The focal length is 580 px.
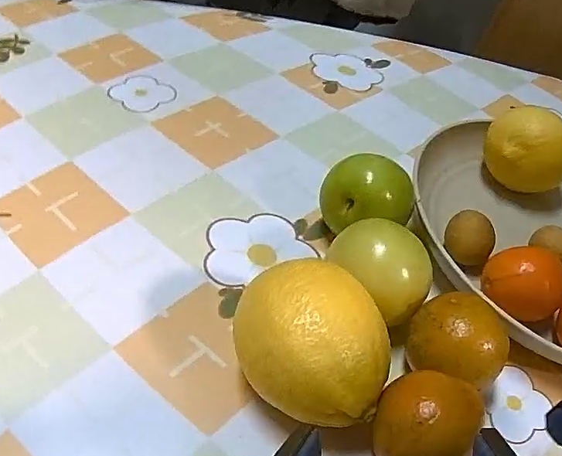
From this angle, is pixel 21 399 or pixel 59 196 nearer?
pixel 21 399

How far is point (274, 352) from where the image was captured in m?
0.193

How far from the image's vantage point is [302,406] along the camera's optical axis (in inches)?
7.60

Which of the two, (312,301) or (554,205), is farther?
(554,205)

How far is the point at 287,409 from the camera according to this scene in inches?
7.80

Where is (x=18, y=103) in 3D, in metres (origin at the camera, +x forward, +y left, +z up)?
(0.332, 0.166, 0.081)

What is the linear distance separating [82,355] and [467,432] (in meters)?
0.154

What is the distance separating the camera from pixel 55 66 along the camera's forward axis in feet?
1.202

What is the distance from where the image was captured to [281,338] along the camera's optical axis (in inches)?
7.60

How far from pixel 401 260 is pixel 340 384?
0.231 feet

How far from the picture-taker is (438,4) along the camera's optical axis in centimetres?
120.5

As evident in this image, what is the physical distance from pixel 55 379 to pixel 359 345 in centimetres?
12.2

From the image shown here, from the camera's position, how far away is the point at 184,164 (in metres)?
0.317

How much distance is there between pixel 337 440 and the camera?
216mm

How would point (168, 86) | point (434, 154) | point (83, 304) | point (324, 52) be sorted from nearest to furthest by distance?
1. point (83, 304)
2. point (434, 154)
3. point (168, 86)
4. point (324, 52)

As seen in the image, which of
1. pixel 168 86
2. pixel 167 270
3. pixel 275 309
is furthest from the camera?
pixel 168 86

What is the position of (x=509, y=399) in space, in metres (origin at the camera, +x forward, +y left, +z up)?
(0.244, -0.104, -0.078)

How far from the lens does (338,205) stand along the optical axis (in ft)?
0.902

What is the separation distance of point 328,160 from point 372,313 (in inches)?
6.05

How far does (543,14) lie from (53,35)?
0.539 metres

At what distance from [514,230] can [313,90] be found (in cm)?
16.9

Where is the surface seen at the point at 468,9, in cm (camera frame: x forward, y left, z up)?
(117.2, -38.9, 49.4)
